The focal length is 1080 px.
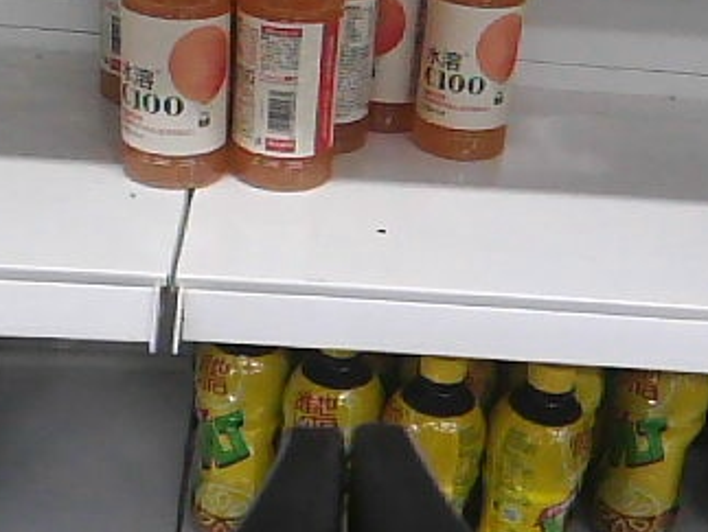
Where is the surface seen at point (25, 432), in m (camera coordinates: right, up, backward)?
(-0.269, -0.136, -0.896)

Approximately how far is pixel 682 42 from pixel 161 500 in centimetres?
54.2

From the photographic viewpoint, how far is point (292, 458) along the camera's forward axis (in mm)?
108

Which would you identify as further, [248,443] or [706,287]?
[248,443]

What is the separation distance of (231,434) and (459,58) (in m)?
0.296

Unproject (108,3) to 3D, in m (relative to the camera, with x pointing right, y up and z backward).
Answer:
(-0.163, 0.175, -0.716)

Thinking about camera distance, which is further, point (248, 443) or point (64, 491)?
point (64, 491)

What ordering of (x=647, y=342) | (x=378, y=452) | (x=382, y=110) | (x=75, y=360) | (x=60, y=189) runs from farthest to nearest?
(x=75, y=360), (x=382, y=110), (x=60, y=189), (x=647, y=342), (x=378, y=452)

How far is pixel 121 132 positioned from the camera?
0.709 meters

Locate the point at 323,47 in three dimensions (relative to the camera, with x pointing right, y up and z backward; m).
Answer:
(-0.018, 0.125, -0.615)

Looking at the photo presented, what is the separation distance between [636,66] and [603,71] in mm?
27

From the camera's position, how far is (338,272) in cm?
57.4

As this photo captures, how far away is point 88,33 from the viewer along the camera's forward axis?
82.8 cm

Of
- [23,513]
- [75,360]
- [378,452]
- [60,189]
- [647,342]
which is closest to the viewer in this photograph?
[378,452]

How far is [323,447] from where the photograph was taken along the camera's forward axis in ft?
0.362

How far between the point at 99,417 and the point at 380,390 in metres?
0.316

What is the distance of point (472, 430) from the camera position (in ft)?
2.283

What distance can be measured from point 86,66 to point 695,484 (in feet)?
1.945

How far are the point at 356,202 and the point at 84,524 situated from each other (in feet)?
1.138

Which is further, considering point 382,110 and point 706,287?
point 382,110

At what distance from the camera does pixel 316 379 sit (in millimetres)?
705

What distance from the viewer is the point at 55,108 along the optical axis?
0.731m

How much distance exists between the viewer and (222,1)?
23.62 inches
